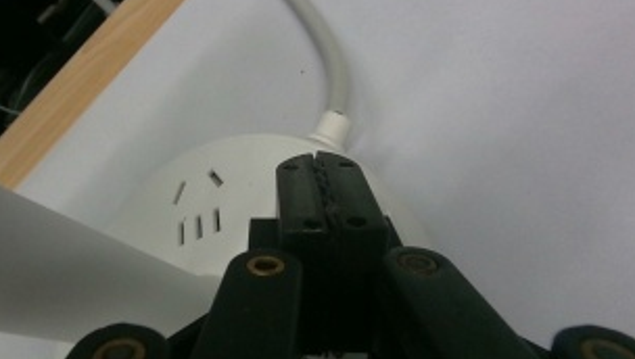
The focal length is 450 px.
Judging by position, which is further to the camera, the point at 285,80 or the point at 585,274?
the point at 285,80

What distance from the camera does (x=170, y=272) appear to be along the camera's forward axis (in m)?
0.095

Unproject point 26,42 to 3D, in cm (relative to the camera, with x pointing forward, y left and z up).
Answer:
(147.2, 101.9, 48.0)

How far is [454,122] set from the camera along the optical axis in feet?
0.478

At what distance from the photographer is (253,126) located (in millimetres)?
178

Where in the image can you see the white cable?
[320, 42]

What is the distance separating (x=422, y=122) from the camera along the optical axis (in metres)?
0.150

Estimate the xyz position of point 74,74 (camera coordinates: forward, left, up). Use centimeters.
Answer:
(29.5, 16.8, 7.3)

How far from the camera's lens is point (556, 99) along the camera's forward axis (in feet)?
0.448

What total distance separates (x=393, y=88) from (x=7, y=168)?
0.250 m

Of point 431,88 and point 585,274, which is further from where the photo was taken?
point 431,88

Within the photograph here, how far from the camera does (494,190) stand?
0.433 feet

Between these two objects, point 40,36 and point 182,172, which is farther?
point 40,36

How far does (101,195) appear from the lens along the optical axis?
0.198m

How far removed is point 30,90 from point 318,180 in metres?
1.802

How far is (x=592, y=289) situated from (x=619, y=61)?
65mm

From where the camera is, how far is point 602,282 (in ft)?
0.373

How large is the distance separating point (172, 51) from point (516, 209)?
174mm
